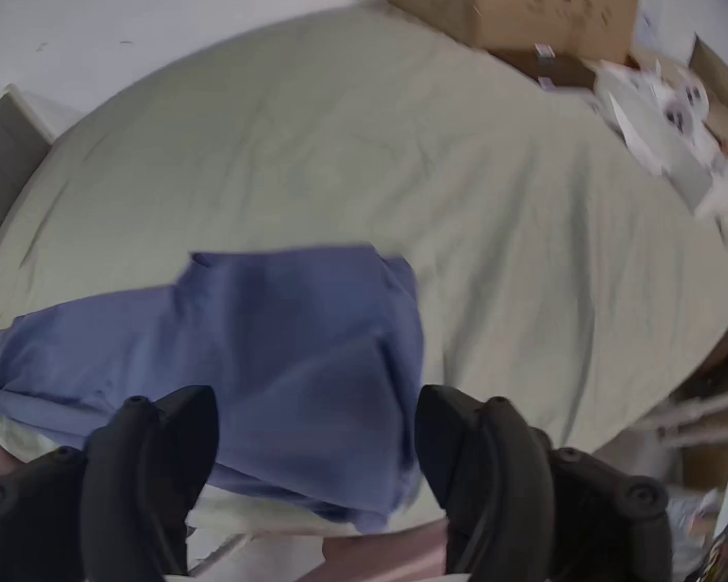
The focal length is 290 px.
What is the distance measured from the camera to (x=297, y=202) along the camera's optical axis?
0.269 meters

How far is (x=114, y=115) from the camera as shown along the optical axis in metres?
0.517

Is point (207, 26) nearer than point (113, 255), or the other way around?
point (113, 255)

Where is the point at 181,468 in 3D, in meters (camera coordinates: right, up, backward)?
(-0.052, -0.056, -0.068)

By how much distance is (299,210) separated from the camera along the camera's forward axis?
26.5 centimetres

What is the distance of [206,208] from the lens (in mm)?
280

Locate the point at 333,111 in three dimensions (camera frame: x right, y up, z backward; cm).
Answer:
(-3.2, 23.2, -33.4)

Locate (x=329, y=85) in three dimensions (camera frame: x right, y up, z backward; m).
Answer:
(-0.042, 0.311, -0.371)

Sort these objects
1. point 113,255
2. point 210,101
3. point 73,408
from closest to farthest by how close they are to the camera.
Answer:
point 73,408 < point 113,255 < point 210,101

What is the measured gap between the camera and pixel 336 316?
19.9cm

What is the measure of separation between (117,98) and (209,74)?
52.3 cm

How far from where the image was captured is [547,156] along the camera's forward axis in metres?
0.275

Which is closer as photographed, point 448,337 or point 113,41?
point 448,337

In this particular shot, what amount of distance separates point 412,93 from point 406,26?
375 millimetres

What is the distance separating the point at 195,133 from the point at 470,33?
21.47 inches

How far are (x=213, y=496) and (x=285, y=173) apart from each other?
311 millimetres

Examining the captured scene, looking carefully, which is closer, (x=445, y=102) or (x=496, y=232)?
(x=496, y=232)

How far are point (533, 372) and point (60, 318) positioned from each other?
490 mm

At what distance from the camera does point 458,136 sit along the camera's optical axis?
0.295 metres

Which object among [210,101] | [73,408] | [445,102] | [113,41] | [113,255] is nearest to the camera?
[73,408]

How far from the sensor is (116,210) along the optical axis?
12.02 inches

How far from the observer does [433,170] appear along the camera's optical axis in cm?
27.4

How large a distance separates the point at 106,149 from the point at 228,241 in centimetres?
51.3
